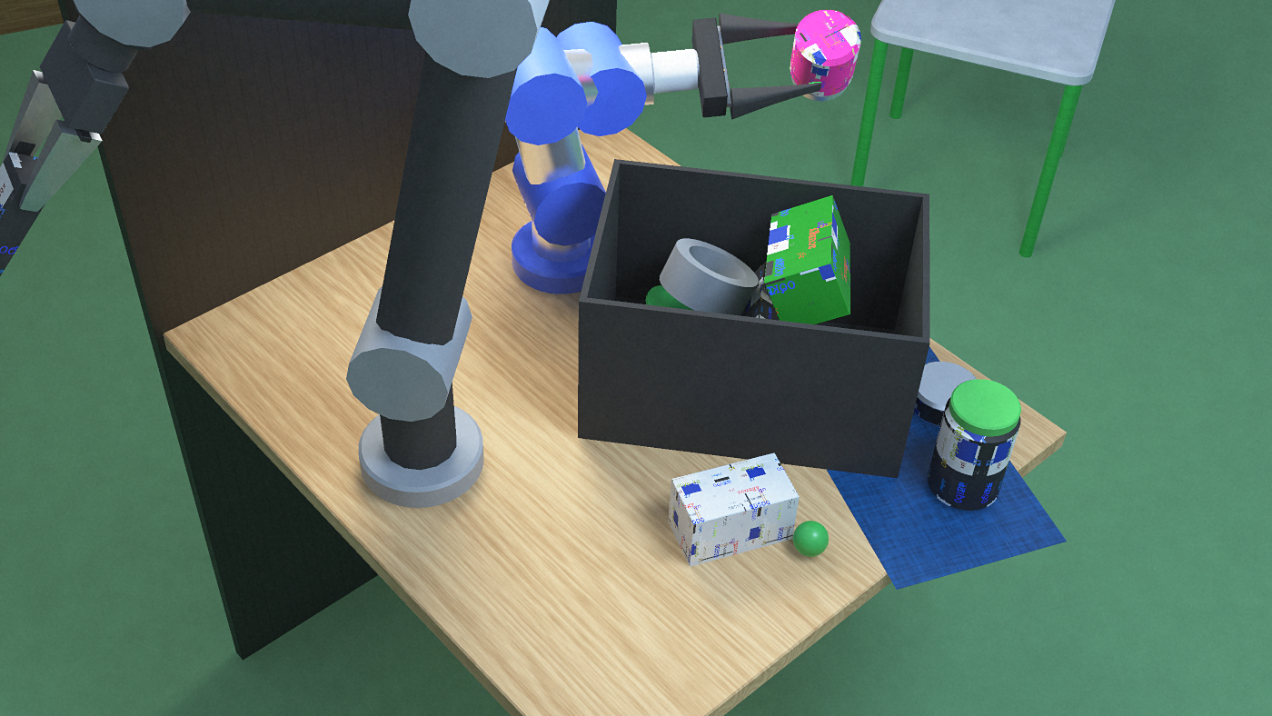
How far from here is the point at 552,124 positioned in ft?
5.761

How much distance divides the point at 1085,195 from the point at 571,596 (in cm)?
210.0

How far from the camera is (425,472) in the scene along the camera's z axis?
167.0 cm

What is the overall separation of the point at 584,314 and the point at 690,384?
15.0 centimetres

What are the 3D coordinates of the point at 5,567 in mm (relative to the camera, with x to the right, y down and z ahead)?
(-1055, 351, 2475)

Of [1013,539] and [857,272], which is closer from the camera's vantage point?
[1013,539]

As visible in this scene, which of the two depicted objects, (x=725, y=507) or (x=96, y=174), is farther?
(x=96, y=174)

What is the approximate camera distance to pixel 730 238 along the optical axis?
6.043ft

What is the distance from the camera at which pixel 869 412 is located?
5.456ft

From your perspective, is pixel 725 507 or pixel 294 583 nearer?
pixel 725 507

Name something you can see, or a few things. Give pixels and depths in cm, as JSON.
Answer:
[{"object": "box", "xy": [809, 263], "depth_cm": 161.8}, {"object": "jar", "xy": [974, 444], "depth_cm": 161.8}]

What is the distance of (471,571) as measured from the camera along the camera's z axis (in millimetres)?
1616

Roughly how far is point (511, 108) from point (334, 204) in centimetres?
34.9

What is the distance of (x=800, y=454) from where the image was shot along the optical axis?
1727 millimetres

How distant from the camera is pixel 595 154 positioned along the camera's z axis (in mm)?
2163

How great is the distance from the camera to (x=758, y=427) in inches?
67.12

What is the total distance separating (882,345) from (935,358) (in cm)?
31.1

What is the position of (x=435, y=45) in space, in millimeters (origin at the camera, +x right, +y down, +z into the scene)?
(-170, -264, 1251)
